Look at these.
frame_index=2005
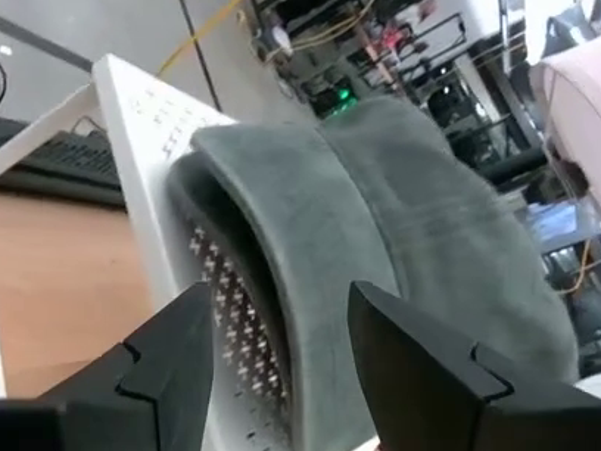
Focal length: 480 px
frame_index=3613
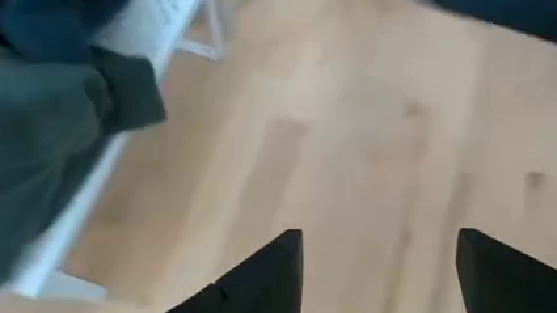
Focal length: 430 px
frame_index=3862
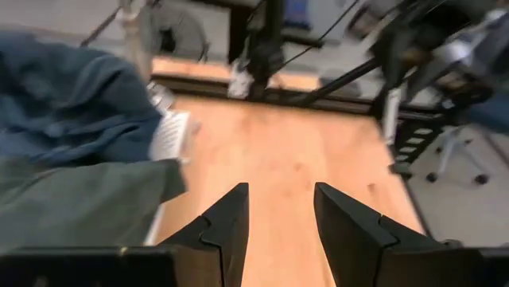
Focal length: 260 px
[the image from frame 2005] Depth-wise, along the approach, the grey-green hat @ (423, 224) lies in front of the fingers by 0.086 meters.
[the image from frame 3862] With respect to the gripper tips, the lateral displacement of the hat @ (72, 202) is 0.181 meters left.
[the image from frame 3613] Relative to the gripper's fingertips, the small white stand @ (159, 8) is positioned 0.179 meters left, 0.063 meters up and 0.323 meters forward.
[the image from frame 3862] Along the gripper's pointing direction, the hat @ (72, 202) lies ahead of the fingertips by 0.107 meters.
